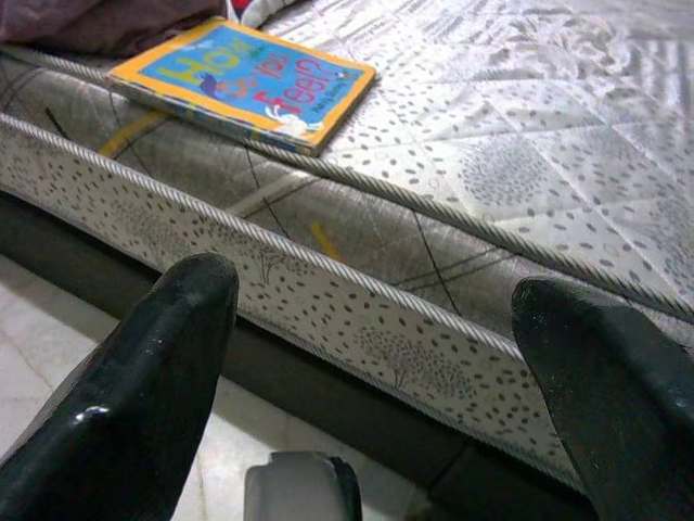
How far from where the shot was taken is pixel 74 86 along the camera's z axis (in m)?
0.389

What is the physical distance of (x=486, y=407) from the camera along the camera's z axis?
359 millimetres

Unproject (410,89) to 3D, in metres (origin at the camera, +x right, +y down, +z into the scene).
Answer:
(0.061, -0.166, 0.426)

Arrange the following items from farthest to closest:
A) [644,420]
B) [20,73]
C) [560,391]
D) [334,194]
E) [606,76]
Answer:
1. [606,76]
2. [20,73]
3. [334,194]
4. [560,391]
5. [644,420]

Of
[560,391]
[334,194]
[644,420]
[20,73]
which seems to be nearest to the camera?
[644,420]

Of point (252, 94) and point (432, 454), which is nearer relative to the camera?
point (252, 94)

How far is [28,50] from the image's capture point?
1.314 ft

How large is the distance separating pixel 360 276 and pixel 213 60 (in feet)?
0.803

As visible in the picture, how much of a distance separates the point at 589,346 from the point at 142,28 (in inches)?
18.41

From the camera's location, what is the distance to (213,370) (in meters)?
0.086

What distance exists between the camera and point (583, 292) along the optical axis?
3.27 inches

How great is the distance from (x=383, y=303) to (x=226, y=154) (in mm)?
171

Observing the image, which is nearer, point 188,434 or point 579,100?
point 188,434

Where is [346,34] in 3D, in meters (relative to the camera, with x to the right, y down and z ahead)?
(-0.001, -0.263, 0.510)

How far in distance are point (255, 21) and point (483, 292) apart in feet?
1.292

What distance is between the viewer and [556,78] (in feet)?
1.556

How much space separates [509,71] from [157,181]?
38.1 centimetres

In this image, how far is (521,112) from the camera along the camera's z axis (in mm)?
412

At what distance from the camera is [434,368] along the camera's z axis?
359 mm

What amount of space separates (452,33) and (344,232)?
0.360m

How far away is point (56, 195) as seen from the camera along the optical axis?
0.491 m

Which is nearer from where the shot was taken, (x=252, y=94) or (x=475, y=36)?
(x=252, y=94)

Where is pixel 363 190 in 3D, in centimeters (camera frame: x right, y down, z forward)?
(1.2, -5.0, 32.0)
